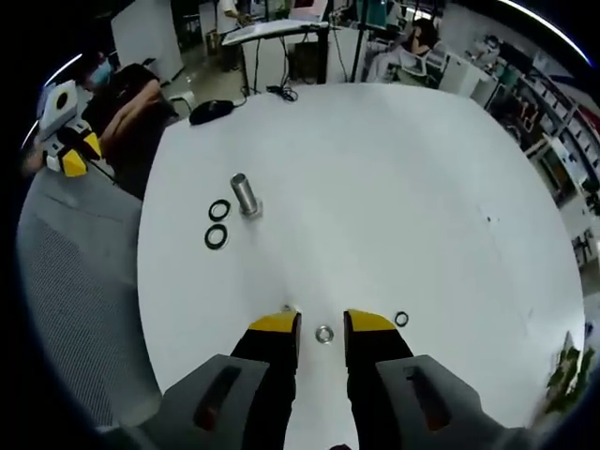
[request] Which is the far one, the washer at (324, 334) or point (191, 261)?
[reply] Point (191, 261)
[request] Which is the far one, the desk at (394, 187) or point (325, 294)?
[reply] The desk at (394, 187)
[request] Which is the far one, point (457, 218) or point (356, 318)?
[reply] Point (457, 218)
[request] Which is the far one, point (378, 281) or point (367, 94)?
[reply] Point (367, 94)
